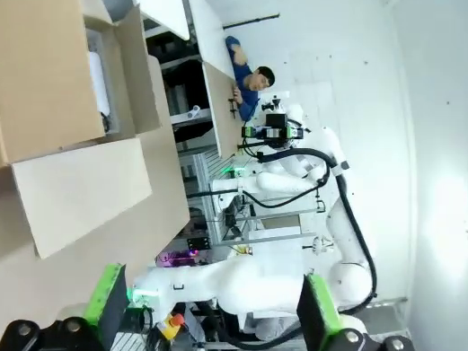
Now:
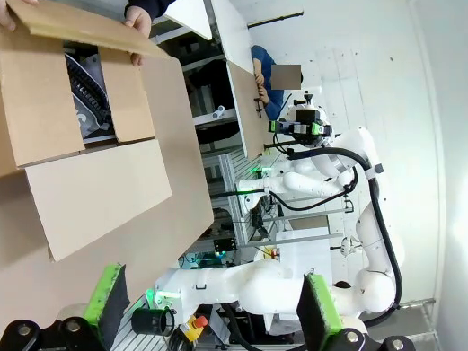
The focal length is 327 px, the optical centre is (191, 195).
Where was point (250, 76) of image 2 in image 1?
[225, 77]
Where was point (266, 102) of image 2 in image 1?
[240, 103]
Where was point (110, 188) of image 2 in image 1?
[95, 186]
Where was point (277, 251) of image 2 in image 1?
[249, 250]
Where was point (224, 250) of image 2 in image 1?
[197, 249]
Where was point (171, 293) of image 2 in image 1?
[148, 292]
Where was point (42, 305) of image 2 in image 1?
[26, 304]
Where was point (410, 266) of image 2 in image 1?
[382, 266]
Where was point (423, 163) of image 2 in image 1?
[395, 165]
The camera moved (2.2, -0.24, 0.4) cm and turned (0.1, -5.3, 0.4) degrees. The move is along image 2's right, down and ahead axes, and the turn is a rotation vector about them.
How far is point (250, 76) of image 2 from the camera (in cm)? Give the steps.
In image 1: (225, 77)
Lens distortion: too large to triangulate
Estimated depth ≈ 220.5 cm
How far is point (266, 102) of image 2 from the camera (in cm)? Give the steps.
In image 1: (240, 103)
Lens distortion: small
With the camera's turn undone = (240, 103) rotated by (-0.1, 5.3, -0.4) degrees = (271, 101)
Disparity in x = 271 − 266 = 5 px, too small to triangulate
Estimated depth ≈ 237.5 cm
